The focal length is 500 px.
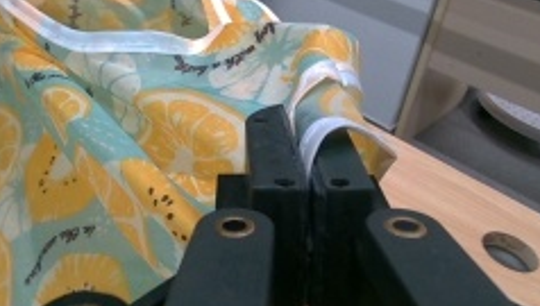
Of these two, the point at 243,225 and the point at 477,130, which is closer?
the point at 243,225

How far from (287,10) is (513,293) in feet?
4.78

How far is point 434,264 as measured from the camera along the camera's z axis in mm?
64

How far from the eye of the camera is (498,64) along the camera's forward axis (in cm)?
138.4

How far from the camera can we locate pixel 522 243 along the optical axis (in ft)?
1.56

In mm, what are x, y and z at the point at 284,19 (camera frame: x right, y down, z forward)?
(51, -480, 1743)

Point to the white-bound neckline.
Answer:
(110,28)

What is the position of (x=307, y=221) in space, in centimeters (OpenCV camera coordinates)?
(0.6, 1.1, 8.4)

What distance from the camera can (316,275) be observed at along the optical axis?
0.09m

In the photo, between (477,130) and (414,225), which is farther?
(477,130)

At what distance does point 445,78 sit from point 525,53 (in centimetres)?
39.5

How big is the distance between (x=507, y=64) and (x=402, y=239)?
4.825 feet

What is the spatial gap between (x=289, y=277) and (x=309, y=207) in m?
0.01

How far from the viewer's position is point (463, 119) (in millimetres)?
1952

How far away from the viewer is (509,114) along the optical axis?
1836 mm

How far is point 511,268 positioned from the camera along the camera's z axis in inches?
17.56

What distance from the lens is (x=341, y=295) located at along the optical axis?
84mm

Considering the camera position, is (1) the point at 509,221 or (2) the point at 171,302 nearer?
(2) the point at 171,302
